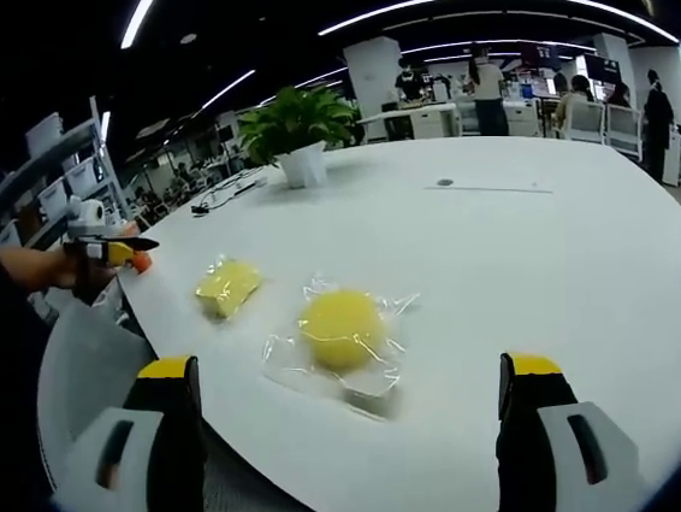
### Depth of the round block at (x=338, y=328) from the viewer?
Options: 22cm | 10cm
22cm

### Tell me the distance from the camera to the spot at pixel (x=536, y=83).
Options: 174cm | 251cm
174cm

### For the squarish block at (x=228, y=284) and the spot at pixel (x=473, y=410), which is farther from the camera?
Options: the squarish block at (x=228, y=284) | the spot at pixel (x=473, y=410)
the squarish block at (x=228, y=284)

### Work out which of the potted green plant at (x=300, y=130) and the spot at pixel (x=298, y=239) is closer to the camera.
Options: the potted green plant at (x=300, y=130) | the spot at pixel (x=298, y=239)
the spot at pixel (x=298, y=239)

### For the spot at pixel (x=416, y=48) and the spot at pixel (x=355, y=396), whose distance to the camera is larger?
Options: the spot at pixel (x=416, y=48) | the spot at pixel (x=355, y=396)
the spot at pixel (x=416, y=48)

### Camera distance of the spot at pixel (x=244, y=384)?
Options: 24cm | 46cm
24cm

### What is the depth value of the spot at pixel (x=261, y=327)?
Options: 18cm | 31cm
31cm

